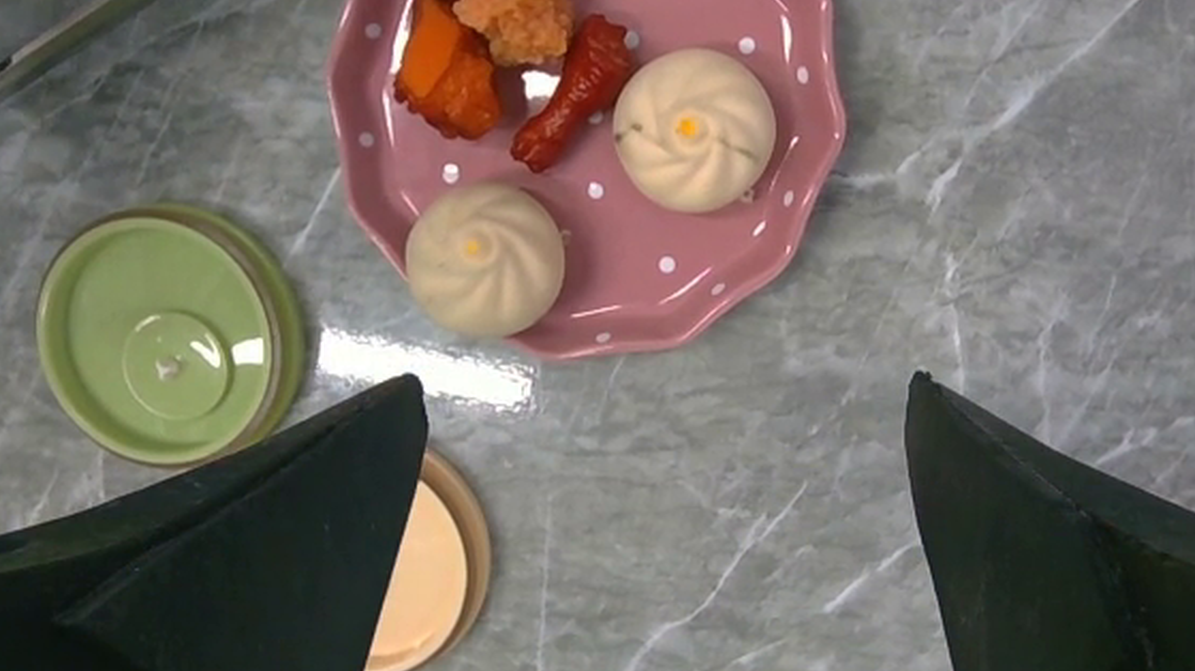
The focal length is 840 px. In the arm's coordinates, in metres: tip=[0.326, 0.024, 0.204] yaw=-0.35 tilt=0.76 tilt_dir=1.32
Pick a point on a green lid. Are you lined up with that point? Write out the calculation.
Green lid: at (157, 334)
Going straight down, the gripper lands at: (722, 286)
Gap right in the picture ≈ -0.240 m
Gap up in the picture ≈ -0.024 m
Picture right, in the arm's axes = (cos(yaw), sin(yaw)) = (cos(-0.35), sin(-0.35)) = (0.939, -0.343)
Picture up, in the arm's axes = (-sin(yaw), cos(yaw)) = (0.343, 0.939)
Move = gap right × picture right + gap up × picture up = -0.240 × (0.939, -0.343) + (-0.024) × (0.343, 0.939) = (-0.234, 0.060) m
Goal = tip + move = (0.326, 0.024) + (-0.234, 0.060) = (0.092, 0.084) m
Distance to move = √((-0.234)² + 0.060²) = 0.242 m
Lined up (within 0.02 m)? 0.242 ≥ 0.02, so no
